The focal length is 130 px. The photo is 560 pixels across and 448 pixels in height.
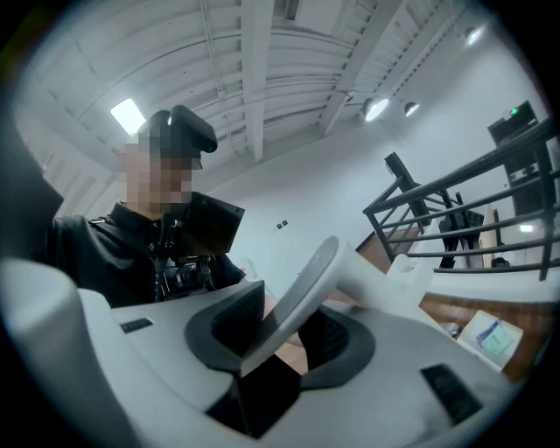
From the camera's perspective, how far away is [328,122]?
2.460 m

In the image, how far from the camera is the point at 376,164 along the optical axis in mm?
2887

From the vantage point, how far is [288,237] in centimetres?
234.1

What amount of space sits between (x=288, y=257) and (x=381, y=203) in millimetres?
1694

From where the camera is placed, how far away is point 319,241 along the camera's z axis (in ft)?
7.890

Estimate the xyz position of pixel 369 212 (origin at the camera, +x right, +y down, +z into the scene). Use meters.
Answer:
(0.886, -0.084, 1.165)

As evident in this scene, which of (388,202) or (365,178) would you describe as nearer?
(388,202)

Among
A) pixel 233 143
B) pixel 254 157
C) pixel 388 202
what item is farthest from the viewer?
pixel 254 157

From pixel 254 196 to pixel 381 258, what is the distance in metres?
2.372

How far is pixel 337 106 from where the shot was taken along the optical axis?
2031 mm

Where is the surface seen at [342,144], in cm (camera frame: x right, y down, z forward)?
(152.6, -185.9, 280.8)

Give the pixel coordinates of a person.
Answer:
(115,255)

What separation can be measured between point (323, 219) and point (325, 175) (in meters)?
0.934

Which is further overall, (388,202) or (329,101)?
(329,101)

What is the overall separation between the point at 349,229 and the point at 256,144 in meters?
2.356

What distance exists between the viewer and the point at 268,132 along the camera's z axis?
2.229 m

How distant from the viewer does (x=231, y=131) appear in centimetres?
177.8

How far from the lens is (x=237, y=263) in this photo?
201.0cm
